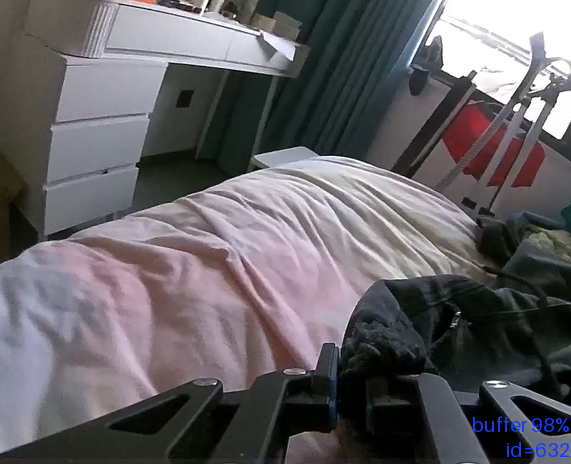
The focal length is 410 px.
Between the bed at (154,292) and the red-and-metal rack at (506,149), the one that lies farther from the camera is the red-and-metal rack.
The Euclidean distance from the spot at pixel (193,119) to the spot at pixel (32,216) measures 1.184 meters.
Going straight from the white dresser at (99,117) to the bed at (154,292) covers 0.970 meters.
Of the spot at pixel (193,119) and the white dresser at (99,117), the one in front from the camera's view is the white dresser at (99,117).
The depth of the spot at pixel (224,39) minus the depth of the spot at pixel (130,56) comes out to 0.305 meters.
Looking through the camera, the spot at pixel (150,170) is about 1.980 meters away.
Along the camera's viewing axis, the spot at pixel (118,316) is 0.262 meters out.
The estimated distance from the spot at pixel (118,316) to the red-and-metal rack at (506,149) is 1.378 meters.
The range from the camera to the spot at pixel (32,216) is 1.110 meters.
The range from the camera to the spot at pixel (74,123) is 1.008 meters.
